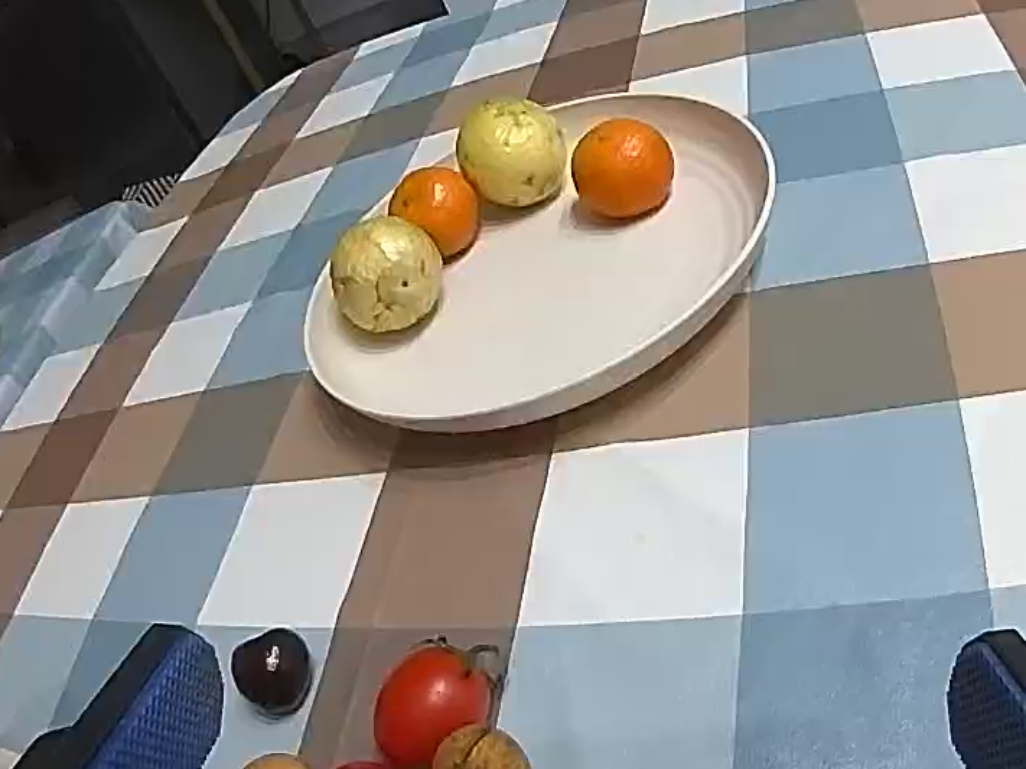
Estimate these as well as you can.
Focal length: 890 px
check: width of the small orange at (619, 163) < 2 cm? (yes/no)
No
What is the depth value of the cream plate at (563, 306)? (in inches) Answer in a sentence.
Seen from the camera, the cream plate at (563, 306) lies at a depth of 14.2 in.
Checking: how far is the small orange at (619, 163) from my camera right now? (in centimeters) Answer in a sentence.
Looking through the camera, the small orange at (619, 163) is about 36.5 cm away.
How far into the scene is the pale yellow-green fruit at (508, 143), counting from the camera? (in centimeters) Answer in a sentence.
The camera sees the pale yellow-green fruit at (508, 143) at a depth of 39.2 cm.
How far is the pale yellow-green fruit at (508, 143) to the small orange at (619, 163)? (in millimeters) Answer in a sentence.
Between the pale yellow-green fruit at (508, 143) and the small orange at (619, 163), the distance is 59 mm.
